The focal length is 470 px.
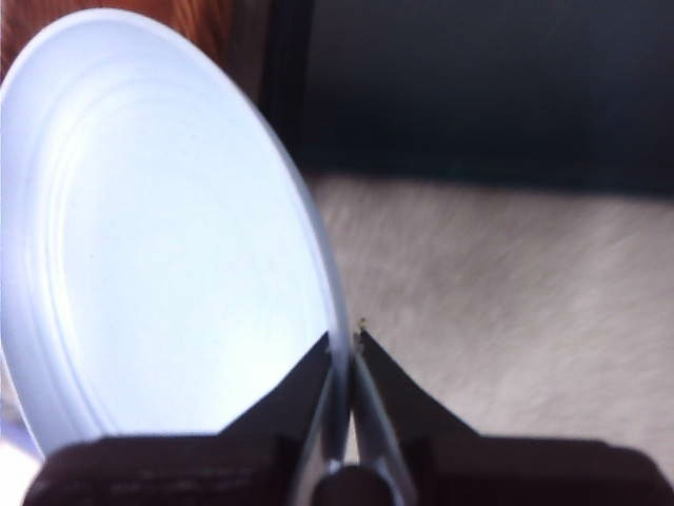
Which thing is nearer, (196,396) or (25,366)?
(196,396)

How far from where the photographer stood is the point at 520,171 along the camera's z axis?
227 millimetres

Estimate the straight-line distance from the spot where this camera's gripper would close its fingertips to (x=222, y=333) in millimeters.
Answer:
68

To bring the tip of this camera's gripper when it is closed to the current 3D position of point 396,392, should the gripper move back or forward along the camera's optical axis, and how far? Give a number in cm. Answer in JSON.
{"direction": "back", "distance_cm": 2.9}

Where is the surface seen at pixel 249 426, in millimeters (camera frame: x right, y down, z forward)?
(-17, 30, 82)

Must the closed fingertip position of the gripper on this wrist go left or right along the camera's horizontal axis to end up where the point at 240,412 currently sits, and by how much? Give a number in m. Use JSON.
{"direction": "left", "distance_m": 0.039}

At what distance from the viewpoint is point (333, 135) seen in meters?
0.275

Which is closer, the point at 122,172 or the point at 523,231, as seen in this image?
the point at 122,172

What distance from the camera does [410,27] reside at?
254mm

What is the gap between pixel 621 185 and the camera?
0.681ft

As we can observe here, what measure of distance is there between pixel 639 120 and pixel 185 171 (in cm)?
18.7

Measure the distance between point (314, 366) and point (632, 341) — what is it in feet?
0.545

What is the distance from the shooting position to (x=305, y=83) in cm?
28.5

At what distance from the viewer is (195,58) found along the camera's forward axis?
13.3 centimetres

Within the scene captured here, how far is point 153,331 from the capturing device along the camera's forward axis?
0.194m

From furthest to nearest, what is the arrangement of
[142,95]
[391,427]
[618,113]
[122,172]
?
[618,113] > [122,172] > [142,95] > [391,427]

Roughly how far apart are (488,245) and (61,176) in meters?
0.194

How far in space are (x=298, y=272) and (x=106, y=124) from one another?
0.096 meters

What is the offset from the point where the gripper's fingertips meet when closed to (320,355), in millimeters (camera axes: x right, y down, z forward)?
(-7, -5, -12)

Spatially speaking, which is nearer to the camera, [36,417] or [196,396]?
[196,396]

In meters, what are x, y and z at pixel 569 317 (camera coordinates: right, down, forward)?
(0.102, 0.030, 0.218)

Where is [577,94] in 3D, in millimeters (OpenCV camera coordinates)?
(105, -71, 216)

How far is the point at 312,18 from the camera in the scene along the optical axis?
0.930ft

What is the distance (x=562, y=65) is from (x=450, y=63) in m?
0.054

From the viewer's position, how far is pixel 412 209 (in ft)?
0.834

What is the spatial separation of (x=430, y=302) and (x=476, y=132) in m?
0.089

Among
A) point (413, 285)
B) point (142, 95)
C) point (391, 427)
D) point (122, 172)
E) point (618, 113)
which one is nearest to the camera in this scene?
point (391, 427)
